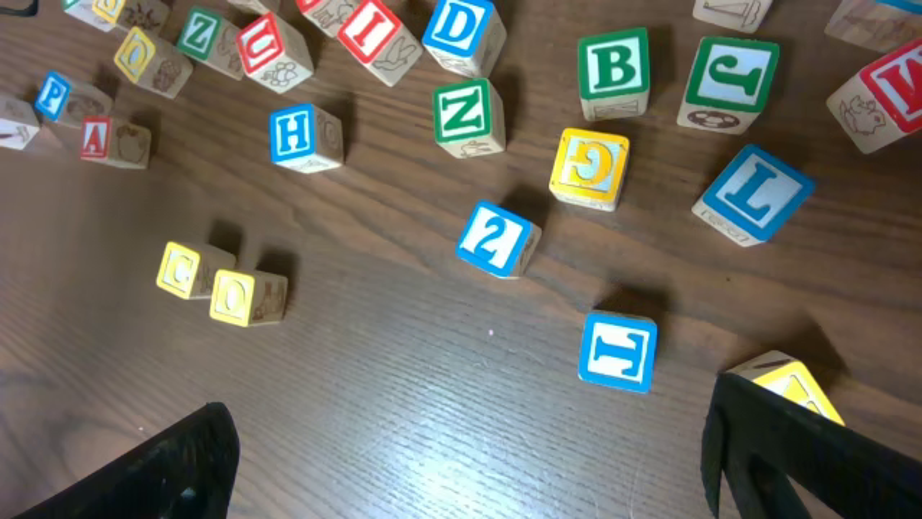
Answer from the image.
**How much do the fingers need to go left or right to get in line with the yellow cube at (591, 165)?**
0.060 meters to the right

**How should I move — left/right, up/down — so the gripper aims at the green-lettered cube at (466, 101)?**
0.004 meters to the right / 0.045 meters up

**How far is it from the fingertips to the yellow block at (772, 369)?**
approx. 0.155 meters

**If we only count the gripper's forward direction, how far is the green-lettered cube at (466, 101) from the fingertips?**
approx. 0.169 meters

**Forward distance along the tool axis, fingertips to the yellow cube at (591, 165)?**
approx. 0.136 meters

